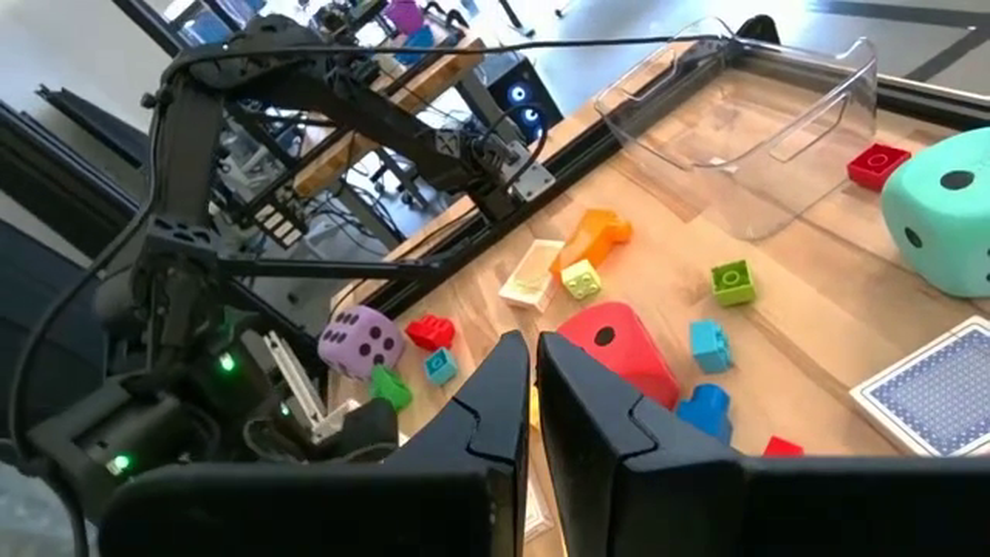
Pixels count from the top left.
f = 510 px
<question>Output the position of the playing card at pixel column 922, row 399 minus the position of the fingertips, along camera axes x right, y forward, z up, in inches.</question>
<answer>9.9, 7.7, -2.2</answer>
